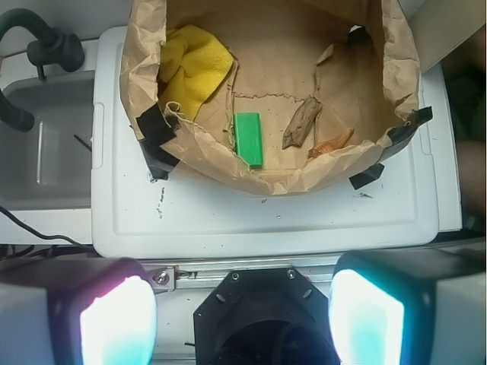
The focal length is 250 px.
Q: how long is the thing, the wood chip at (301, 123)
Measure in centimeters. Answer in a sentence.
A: Measured end to end, the wood chip at (301, 123) is approximately 6.3 centimeters.
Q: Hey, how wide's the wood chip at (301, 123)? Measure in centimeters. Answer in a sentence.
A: The true width of the wood chip at (301, 123) is 2.3 centimeters.
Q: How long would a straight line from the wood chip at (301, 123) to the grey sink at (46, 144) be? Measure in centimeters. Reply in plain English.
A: Straight-line distance, the wood chip at (301, 123) to the grey sink at (46, 144): 37.2 centimeters.
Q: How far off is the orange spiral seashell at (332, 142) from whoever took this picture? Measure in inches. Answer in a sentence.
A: In this image, the depth of the orange spiral seashell at (332, 142) is roughly 11.2 inches.
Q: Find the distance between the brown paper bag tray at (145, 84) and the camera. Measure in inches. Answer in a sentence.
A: The brown paper bag tray at (145, 84) has a depth from the camera of 7.2 inches.
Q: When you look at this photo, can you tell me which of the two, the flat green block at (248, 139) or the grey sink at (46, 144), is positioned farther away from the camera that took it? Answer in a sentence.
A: When the flat green block at (248, 139) and the grey sink at (46, 144) are compared by camera distance, the farther is the grey sink.
